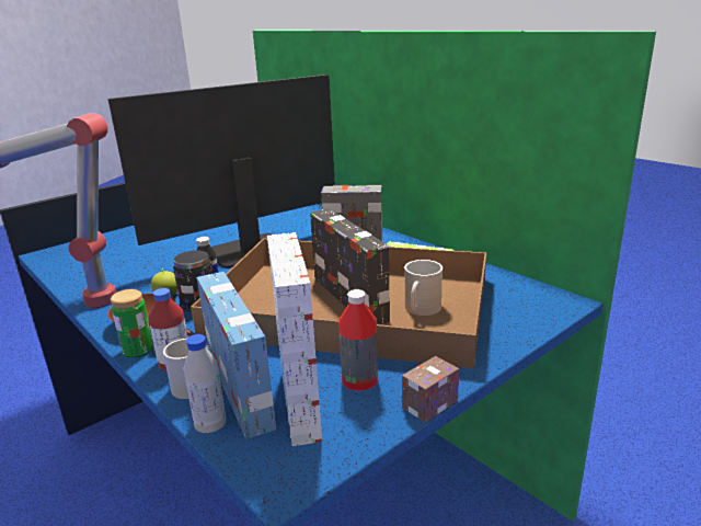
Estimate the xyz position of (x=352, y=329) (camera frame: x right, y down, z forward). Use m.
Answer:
(0.003, 0.117, 1.014)

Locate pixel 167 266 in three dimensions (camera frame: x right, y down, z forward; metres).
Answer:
(-0.517, 0.011, 1.621)

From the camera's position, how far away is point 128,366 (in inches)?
46.02

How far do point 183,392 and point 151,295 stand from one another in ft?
1.294

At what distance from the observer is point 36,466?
6.173ft

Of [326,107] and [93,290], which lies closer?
[93,290]

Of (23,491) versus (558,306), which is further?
(23,491)

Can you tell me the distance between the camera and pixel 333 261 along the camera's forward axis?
4.461 feet

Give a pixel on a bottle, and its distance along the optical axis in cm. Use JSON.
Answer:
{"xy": [204, 386], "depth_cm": 93.8}

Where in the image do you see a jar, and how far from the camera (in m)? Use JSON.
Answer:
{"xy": [188, 274], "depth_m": 1.325}

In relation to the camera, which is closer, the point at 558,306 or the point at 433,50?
the point at 558,306

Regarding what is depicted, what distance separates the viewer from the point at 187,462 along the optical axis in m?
1.867

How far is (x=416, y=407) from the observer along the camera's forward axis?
3.218 feet

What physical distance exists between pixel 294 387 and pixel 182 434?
237 mm

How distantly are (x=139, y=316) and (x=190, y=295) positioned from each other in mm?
190

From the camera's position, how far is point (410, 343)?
112.8 cm

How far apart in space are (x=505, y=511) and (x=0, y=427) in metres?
1.756

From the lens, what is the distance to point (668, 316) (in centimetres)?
258.7

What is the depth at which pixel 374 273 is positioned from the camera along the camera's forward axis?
121.5cm

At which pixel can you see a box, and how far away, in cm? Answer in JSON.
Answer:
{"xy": [351, 262], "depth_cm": 127.2}
